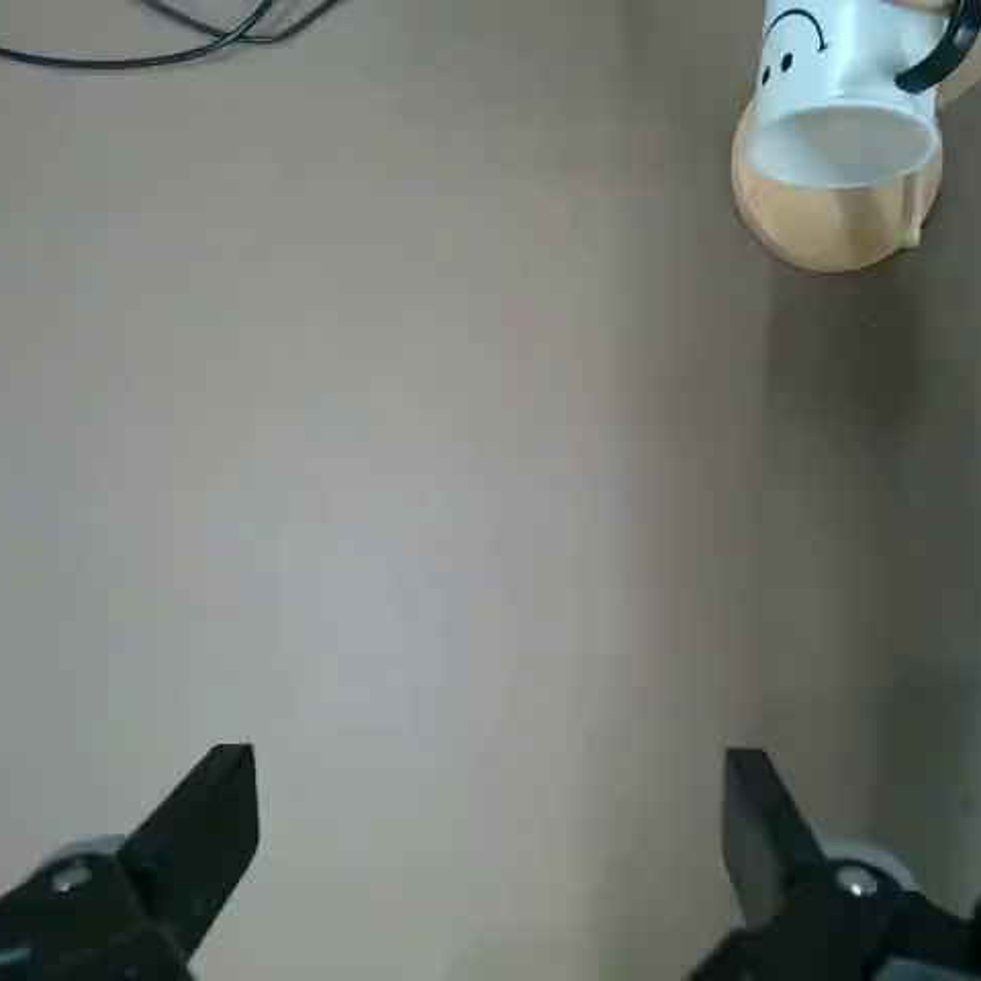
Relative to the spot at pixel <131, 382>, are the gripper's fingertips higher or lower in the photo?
In the photo, the gripper's fingertips appear lower than the spot at pixel <131, 382>.

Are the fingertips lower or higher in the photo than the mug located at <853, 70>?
In the photo, the fingertips appear lower than the mug located at <853, 70>.

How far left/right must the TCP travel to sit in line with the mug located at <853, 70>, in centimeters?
Looks like 15.1 centimeters to the right.

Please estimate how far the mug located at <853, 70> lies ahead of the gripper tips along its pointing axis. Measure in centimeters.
About 24.2 centimeters along the axis.

